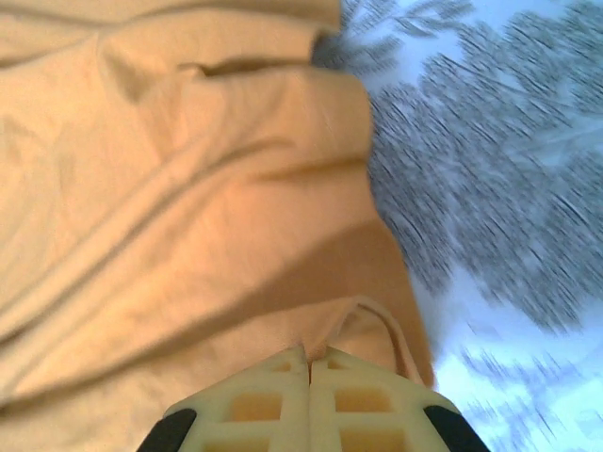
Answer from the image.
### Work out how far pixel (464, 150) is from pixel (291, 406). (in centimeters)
approximately 10.5 cm

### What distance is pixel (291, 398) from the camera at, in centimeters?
approximately 6.7 cm

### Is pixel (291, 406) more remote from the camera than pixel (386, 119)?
nope

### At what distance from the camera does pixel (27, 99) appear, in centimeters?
approximately 20.0 cm

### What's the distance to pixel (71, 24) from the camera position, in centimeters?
approximately 20.2 cm

